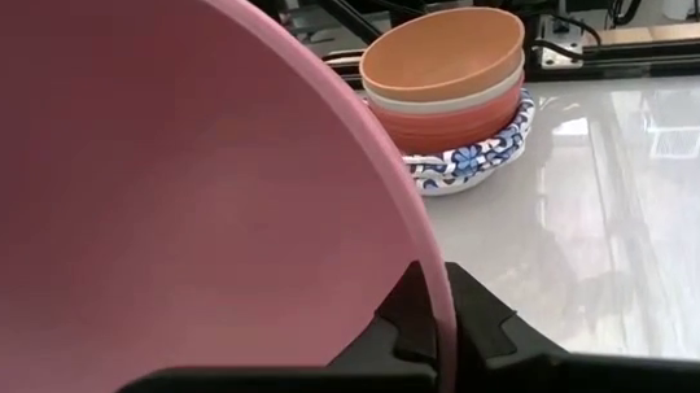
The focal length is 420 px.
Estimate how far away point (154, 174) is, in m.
0.13
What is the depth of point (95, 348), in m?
0.14
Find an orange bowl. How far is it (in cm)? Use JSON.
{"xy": [441, 49], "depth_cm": 43.2}
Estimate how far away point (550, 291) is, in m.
0.33
